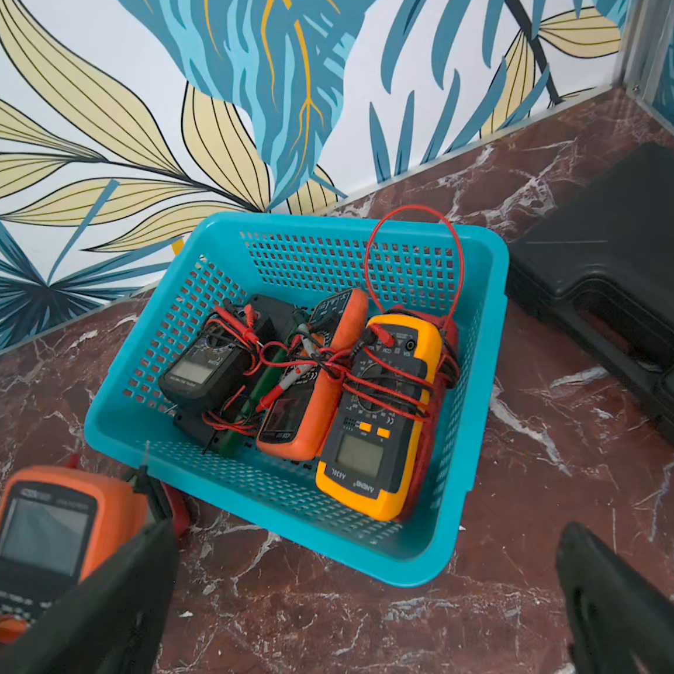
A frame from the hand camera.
Euclidean distance to the basket at (x=342, y=223) from fingertips - 33 cm.
